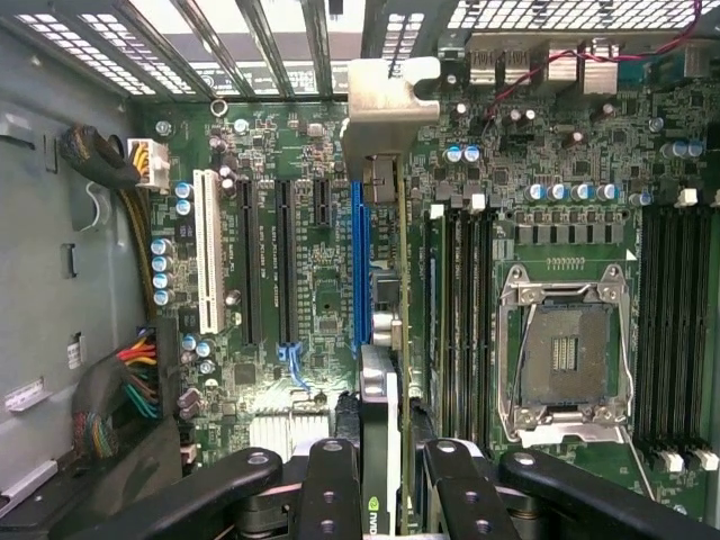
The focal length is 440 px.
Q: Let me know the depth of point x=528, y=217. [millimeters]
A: 246mm.
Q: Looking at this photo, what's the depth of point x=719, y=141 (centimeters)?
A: 25cm.
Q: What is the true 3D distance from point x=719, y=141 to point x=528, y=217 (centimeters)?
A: 12cm.
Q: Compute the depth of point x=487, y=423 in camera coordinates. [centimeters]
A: 25cm.
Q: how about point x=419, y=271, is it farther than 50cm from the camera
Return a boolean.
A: False
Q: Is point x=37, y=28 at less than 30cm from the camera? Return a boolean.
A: True
